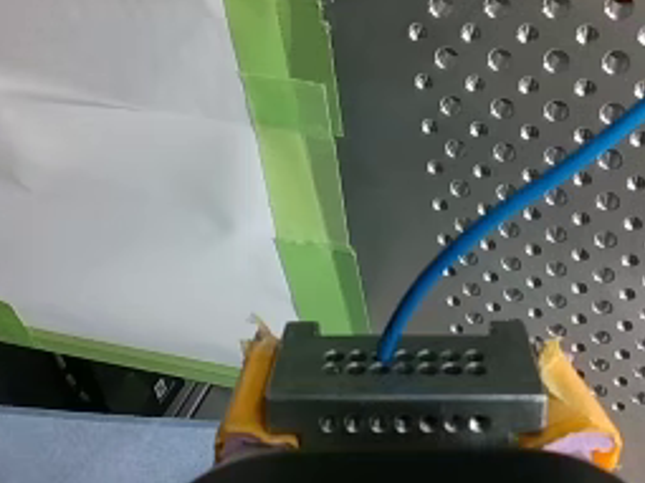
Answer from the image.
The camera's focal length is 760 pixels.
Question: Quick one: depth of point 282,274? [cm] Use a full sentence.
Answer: The distance from the camera to point 282,274 is 40.8 cm.

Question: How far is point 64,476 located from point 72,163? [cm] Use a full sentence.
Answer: A string stretched from point 64,476 to point 72,163 would measure 24.5 cm.

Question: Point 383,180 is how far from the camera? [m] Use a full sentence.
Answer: In camera coordinates, point 383,180 has a depth of 0.335 m.

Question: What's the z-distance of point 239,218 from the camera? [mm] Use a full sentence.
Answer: Along the camera's viewing axis, point 239,218 is 391 mm out.

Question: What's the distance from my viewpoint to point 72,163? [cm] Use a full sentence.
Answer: Point 72,163 sits 42.4 cm from the camera.

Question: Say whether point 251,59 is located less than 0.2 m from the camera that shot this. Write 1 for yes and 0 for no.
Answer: 0

